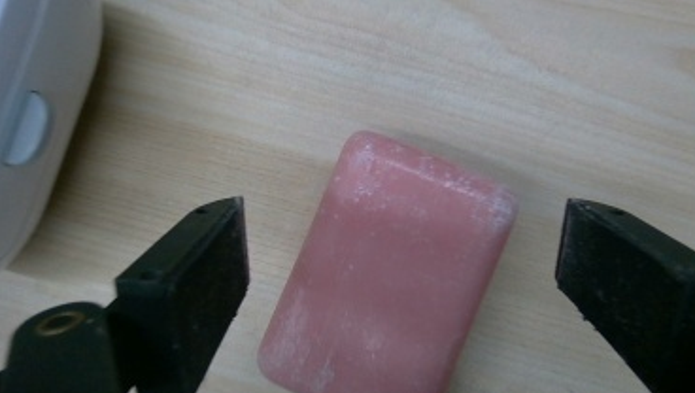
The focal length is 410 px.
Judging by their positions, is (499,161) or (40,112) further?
(499,161)

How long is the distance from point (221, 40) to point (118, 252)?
86mm

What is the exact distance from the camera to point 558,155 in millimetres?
136

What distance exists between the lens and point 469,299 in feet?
0.36

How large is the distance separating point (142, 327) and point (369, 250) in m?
0.06

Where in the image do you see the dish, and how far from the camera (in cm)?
[14, 110], 10.7 cm

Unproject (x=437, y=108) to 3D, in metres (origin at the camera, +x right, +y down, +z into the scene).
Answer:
(0.031, -0.031, 0.141)

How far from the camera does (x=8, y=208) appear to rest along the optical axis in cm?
11.7

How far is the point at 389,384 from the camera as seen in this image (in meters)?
0.11

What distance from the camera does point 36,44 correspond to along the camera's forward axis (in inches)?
4.29

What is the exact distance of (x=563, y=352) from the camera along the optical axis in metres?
0.13

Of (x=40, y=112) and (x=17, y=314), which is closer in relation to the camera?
(x=40, y=112)

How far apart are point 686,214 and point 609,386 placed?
6.2cm

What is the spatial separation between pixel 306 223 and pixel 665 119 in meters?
0.13

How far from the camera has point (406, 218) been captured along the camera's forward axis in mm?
112

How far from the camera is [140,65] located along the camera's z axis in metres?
0.15

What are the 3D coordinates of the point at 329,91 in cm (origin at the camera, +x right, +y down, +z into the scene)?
(-0.6, -3.7, 14.6)

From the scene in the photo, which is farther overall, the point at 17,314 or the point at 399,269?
the point at 17,314
